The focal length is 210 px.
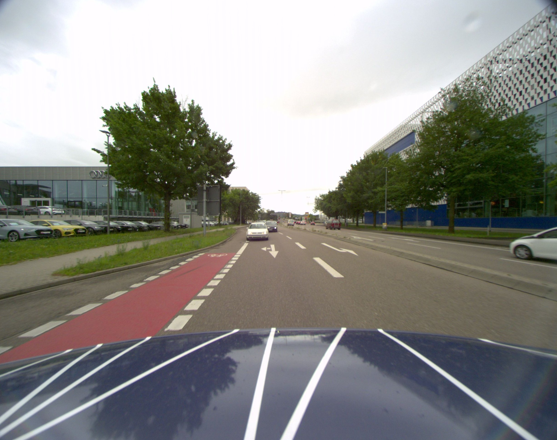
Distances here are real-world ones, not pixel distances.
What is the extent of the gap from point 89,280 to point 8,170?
56285 millimetres

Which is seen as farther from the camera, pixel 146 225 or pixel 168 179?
pixel 146 225

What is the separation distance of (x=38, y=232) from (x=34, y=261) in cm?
701

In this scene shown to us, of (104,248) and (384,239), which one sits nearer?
(104,248)

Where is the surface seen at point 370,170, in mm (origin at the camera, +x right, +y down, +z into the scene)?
(18865, -10181, 43611)

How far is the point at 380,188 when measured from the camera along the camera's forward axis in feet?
115

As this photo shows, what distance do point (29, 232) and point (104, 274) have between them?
11.0 meters

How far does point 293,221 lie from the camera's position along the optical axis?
5594cm

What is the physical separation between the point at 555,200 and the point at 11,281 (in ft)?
199

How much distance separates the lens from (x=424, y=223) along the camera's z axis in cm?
5074

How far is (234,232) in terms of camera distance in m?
25.9

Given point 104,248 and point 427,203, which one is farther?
point 427,203

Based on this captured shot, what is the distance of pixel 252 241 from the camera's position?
54.8 ft

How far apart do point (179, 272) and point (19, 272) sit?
486 cm

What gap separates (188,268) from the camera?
7641 millimetres

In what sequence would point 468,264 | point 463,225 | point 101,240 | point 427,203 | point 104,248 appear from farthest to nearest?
point 463,225
point 427,203
point 101,240
point 104,248
point 468,264

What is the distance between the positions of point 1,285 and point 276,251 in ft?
30.7

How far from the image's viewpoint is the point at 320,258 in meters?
8.96

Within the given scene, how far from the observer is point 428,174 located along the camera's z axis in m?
25.9

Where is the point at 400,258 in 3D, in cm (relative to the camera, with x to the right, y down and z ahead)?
(482, 153, 833)

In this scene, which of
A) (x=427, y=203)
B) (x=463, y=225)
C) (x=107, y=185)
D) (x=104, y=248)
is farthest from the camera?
(x=463, y=225)

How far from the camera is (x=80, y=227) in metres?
15.4

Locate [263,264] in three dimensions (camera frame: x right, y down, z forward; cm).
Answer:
(-61, 174, 804)
